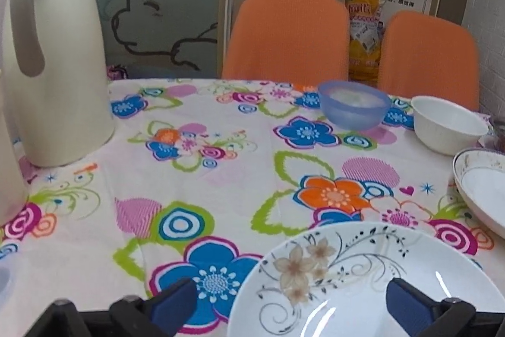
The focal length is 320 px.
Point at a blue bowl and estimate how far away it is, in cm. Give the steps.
Position in the image: (362, 110)
Opposite edges: (319, 97), (385, 115)
Size in the image = √((385 - 319)² + (115 - 97)²) = 68 px
Real size ≈ 8.6 cm
Distance = focal length × real size / size in the image = 320 × 8.6 / 68 = 40.5 cm
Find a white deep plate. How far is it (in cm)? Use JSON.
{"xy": [309, 307], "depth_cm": 19.6}
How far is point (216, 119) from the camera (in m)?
0.402
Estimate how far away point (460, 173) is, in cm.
33.3
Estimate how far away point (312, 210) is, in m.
0.283
